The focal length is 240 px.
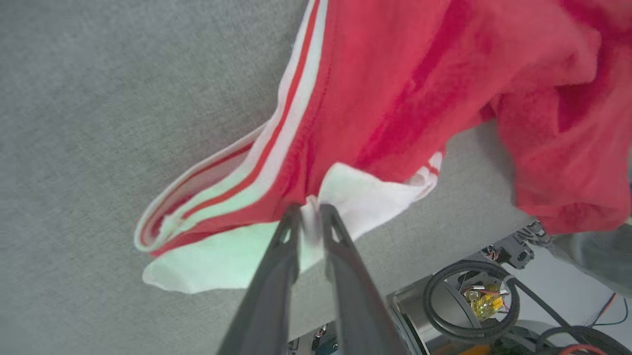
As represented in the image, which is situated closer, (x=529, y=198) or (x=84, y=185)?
(x=84, y=185)

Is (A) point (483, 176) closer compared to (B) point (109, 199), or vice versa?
(B) point (109, 199)

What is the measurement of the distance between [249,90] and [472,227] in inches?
7.72

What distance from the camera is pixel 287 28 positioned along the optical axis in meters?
0.109

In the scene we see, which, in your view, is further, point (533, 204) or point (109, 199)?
point (533, 204)

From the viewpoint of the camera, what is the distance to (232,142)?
0.407 ft

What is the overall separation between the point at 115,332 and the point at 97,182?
0.123 meters

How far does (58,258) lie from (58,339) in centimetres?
8.4

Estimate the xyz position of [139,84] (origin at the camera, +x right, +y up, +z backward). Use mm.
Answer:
(-81, 40, -108)

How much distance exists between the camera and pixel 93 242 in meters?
0.134

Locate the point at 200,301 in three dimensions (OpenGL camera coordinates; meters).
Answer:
(-0.079, -0.091, -0.165)

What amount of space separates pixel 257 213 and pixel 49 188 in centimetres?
11.3

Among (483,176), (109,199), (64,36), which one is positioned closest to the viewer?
(64,36)

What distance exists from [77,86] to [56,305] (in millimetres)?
150

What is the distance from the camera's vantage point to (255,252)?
4.80 inches

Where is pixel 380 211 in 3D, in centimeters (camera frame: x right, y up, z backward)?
(3.0, -1.9, -11.1)

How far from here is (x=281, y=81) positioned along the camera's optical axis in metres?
0.113

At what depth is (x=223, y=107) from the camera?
0.117 metres

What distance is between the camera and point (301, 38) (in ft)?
0.349

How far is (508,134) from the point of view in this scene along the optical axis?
0.144m

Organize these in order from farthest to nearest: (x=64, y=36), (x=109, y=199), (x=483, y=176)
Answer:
(x=483, y=176) > (x=109, y=199) > (x=64, y=36)

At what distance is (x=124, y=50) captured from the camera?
0.337 feet
